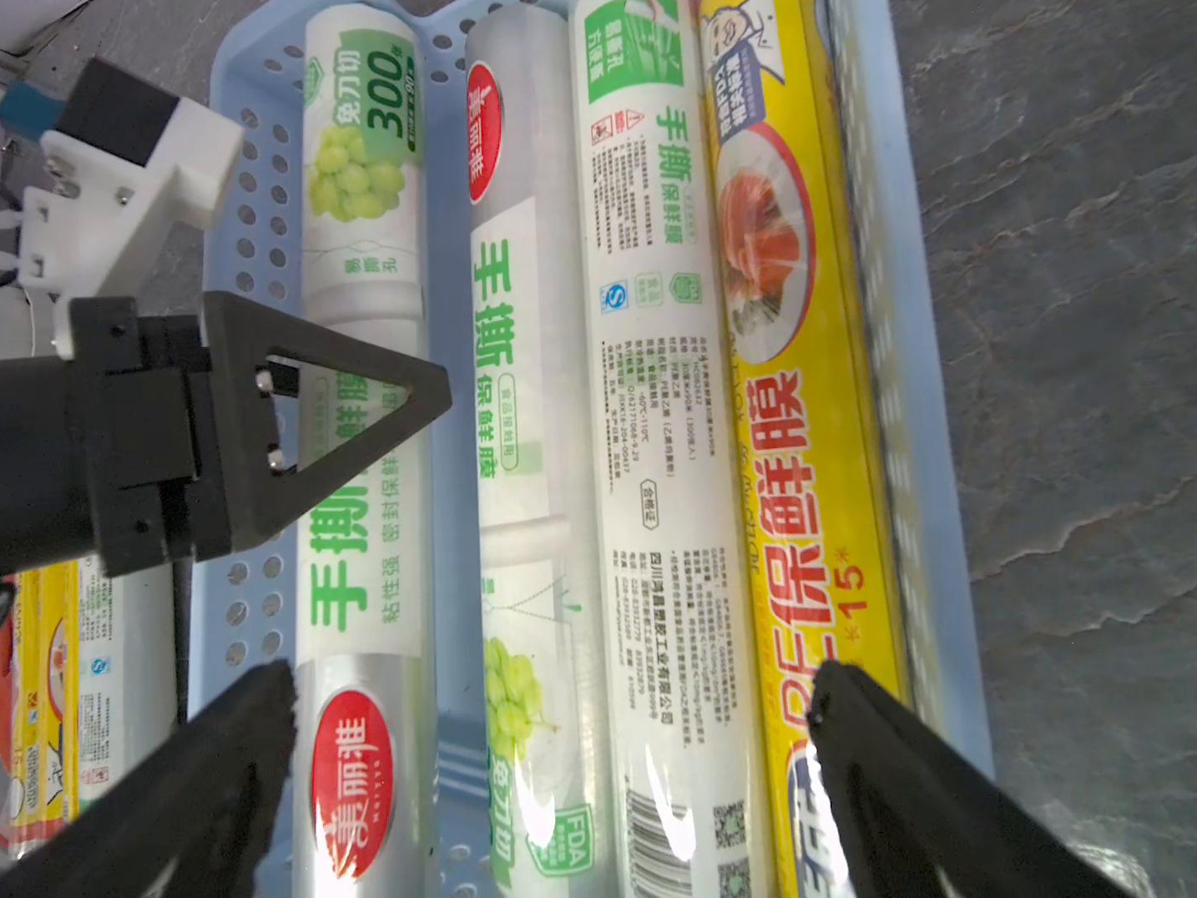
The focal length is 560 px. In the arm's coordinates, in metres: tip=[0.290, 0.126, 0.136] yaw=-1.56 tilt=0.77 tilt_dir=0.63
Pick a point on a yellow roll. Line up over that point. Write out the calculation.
Yellow roll: at (792, 381)
Going straight down, the gripper lands at: (679, 610)
Gap right in the picture ≈ 0.033 m
Gap up in the picture ≈ 0.061 m
Picture right, in the arm's axes = (cos(yaw), sin(yaw)) = (cos(-1.56), sin(-1.56)) = (0.011, -1.000)
Picture up, in the arm's axes = (-sin(yaw), cos(yaw)) = (1.000, 0.011)
Move = gap right * picture right + gap up * picture up = 0.033 * (0.011, -1.000) + 0.061 * (1.000, 0.011) = (0.061, -0.032) m
New position = tip + move = (0.290, 0.126) + (0.061, -0.032) = (0.351, 0.094) m
Distance to move = sqrt(0.061^2 + (-0.032)^2) = 0.069 m
Lined up already (within 0.02 m)? 0.069 >= 0.02, so no
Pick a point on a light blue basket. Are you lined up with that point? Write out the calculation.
Light blue basket: at (931, 417)
Going straight down, the gripper lands at: (679, 610)
Gap right in the picture ≈ 0.061 m
Gap up in the picture ≈ 0.047 m
Picture right, in the arm's axes = (cos(yaw), sin(yaw)) = (cos(-1.56), sin(-1.56)) = (0.011, -1.000)
Picture up, in the arm's axes = (-sin(yaw), cos(yaw)) = (1.000, 0.011)
Move = gap right * picture right + gap up * picture up = 0.061 * (0.011, -1.000) + 0.047 * (1.000, 0.011) = (0.048, -0.060) m
New position = tip + move = (0.290, 0.126) + (0.048, -0.060) = (0.338, 0.066) m
Distance to move = sqrt(0.048^2 + (-0.060)^2) = 0.077 m
Lined up (within 0.02 m)? 0.077 >= 0.02, so no
